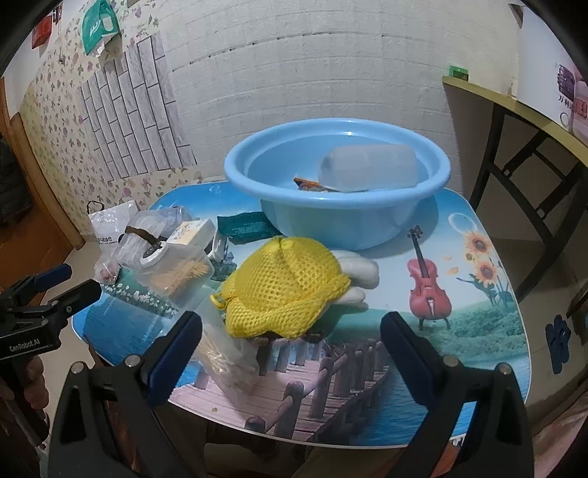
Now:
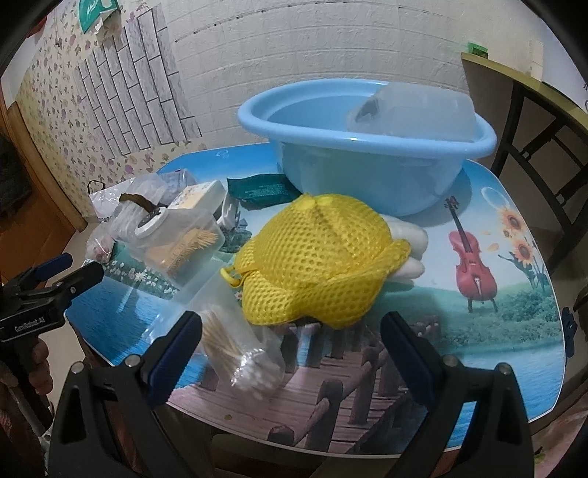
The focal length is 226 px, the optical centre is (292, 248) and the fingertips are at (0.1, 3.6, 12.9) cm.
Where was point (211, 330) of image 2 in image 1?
[203, 343]
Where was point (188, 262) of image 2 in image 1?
[185, 288]
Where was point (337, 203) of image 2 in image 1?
[296, 246]
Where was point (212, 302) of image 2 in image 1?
[204, 321]
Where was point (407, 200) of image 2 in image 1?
[369, 235]
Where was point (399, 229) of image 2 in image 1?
[350, 263]
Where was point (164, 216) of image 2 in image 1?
[165, 249]
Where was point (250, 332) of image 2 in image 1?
[231, 343]
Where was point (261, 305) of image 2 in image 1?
[238, 322]
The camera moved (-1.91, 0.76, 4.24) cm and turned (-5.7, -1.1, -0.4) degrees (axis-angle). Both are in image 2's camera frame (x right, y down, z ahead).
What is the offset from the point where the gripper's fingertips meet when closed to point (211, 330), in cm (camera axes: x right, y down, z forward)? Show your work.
Same point in image 1: (203, 343)
Lens distortion: too large to triangulate
Depth by eye: about 11.5 cm
Right of the camera: about -4.5 cm
Down from the camera: about 4.6 cm
Offset = (right, down, depth) - fingertips = (-4.5, 4.6, 11.5) - (0.1, 3.6, 12.9) = (-4.6, 1.0, -1.4) cm
Between the fingers? maybe
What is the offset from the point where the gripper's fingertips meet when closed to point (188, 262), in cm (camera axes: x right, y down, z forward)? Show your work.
Same point in image 1: (185, 288)
Lens distortion: small
With the camera's turn undone = (185, 288) rotated by (5.7, 1.1, 0.4) degrees = (191, 264)
Parallax in x = 191 - 188 = 3 px, too small to triangulate
Depth by eye: about 17.2 cm
Right of the camera: about -8.5 cm
Down from the camera: about 1.2 cm
Offset = (right, down, depth) - fingertips = (-8.5, 1.2, 17.2) - (0.1, 3.6, 12.9) = (-8.6, -2.4, 4.3) cm
Between the fingers? no
